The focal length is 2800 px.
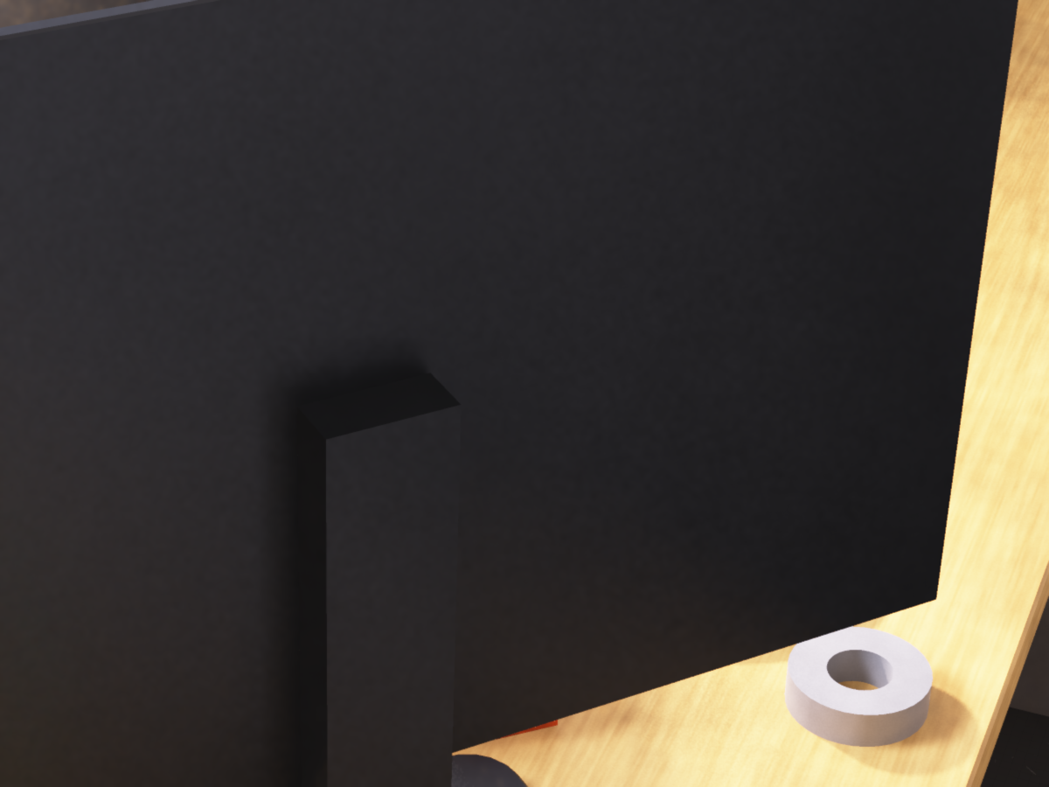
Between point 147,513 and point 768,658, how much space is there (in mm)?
443

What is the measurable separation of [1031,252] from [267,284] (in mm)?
842

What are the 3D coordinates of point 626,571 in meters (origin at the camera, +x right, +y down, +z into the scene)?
(0.042, 0.073, 1.157)

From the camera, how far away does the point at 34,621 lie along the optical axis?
1020 millimetres

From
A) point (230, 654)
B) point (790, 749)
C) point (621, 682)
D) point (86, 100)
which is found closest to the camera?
point (86, 100)

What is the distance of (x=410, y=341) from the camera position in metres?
1.04

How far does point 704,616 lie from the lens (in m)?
1.19

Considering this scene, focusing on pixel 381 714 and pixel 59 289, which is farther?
pixel 381 714

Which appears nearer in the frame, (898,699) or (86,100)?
(86,100)

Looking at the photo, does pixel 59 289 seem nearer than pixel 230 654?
Yes

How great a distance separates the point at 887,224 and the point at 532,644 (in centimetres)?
22.4

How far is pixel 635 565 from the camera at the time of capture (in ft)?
3.80

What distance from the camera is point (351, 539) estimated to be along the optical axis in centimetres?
104.0

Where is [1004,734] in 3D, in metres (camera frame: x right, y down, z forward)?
(0.410, 0.291, 2.392)

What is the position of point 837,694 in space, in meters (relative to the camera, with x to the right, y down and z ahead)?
(0.147, 0.142, 1.318)

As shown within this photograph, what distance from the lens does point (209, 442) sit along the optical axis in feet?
3.34

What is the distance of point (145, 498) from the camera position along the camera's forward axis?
101.8 centimetres

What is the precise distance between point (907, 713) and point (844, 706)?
0.101 ft

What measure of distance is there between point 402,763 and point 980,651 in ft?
1.27

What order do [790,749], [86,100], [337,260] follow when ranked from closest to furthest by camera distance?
1. [86,100]
2. [337,260]
3. [790,749]

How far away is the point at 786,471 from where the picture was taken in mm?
1174

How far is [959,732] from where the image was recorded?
132.8 cm

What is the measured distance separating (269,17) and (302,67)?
0.080 ft
